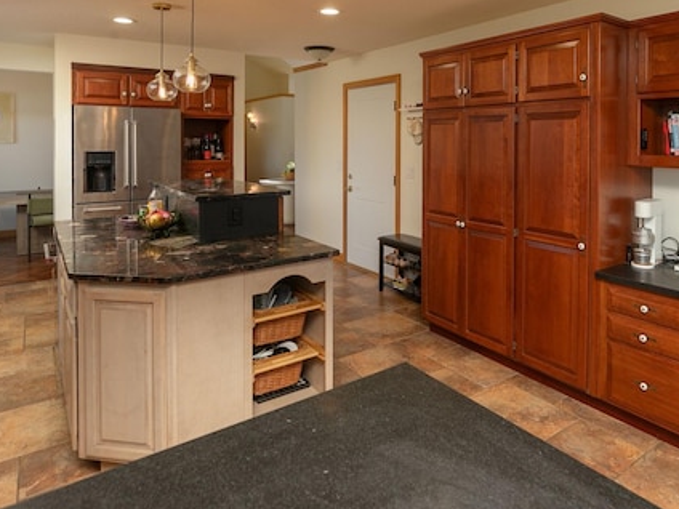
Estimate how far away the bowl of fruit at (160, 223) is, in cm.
299.4
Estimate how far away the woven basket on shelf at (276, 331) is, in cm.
261.8
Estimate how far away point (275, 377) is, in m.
2.645
